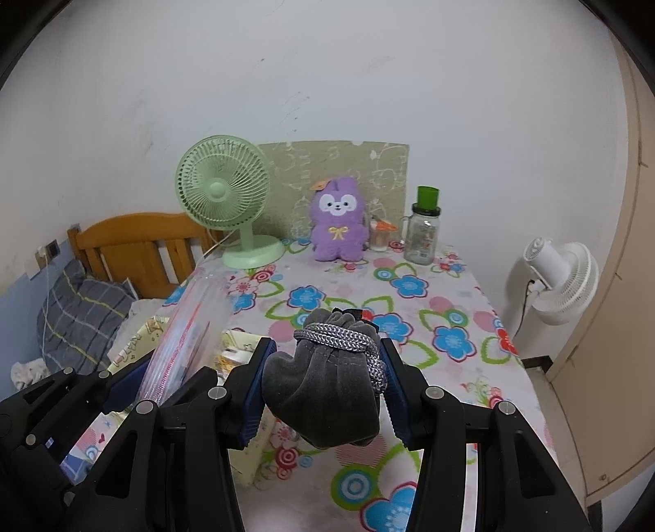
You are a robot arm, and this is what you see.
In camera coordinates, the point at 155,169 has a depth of 63.6 cm.
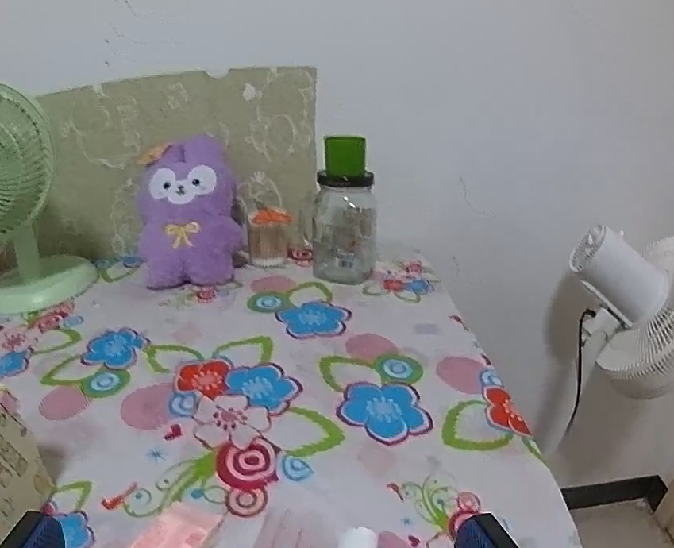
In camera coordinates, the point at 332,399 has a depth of 41.0 cm.
